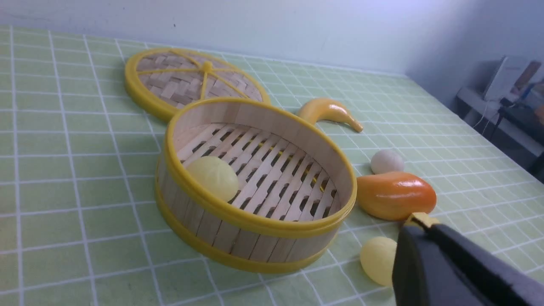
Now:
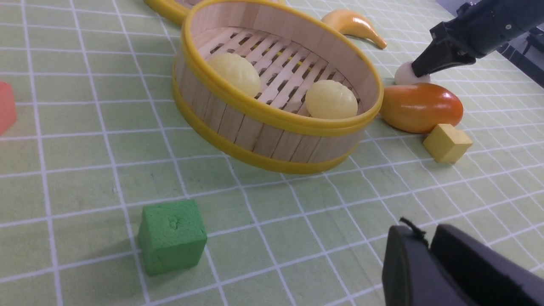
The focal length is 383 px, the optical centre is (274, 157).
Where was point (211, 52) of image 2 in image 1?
[194, 150]
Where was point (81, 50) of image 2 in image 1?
[67, 154]
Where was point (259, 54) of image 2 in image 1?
[239, 149]
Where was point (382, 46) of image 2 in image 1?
[359, 129]
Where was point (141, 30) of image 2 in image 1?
[127, 129]
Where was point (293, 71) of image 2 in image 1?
[272, 164]
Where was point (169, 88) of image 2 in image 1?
[152, 187]
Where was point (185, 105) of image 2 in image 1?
[166, 207]
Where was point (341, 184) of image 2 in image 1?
[319, 281]
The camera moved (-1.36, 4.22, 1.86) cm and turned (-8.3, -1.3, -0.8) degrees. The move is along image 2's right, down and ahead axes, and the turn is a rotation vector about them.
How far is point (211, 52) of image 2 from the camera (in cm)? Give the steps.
In image 1: (194, 150)
Lens distortion: small
With the camera's turn undone = (194, 150) rotated by (8.3, 1.3, 0.8) degrees = (203, 93)
Disparity in y = 93 − 52 = 41 px
Pixels from centre = 93 − 157 = -64 px
Depth = (focal length × move down − pixels from centre × move ahead) / disparity = (383 × 4.22 − (-64) × 1.86) / 41 = (1616.26 − (-119.04)) / 41 = 1735.3 / 41 = 42.3 cm
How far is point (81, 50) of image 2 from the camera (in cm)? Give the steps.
In image 1: (67, 154)
Lens distortion: small
With the camera's turn undone = (67, 154) rotated by (8.3, 1.3, 0.8) degrees = (76, 96)
Disparity in y = 96 − 50 = 46 px
Pixels from centre = 96 − 157 = -61 px
Depth = (focal length × move down − pixels from centre × move ahead) / disparity = (383 × 4.22 − (-61) × 1.86) / 46 = (1616.26 − (-113.46)) / 46 = 1729.72 / 46 = 37.6 cm
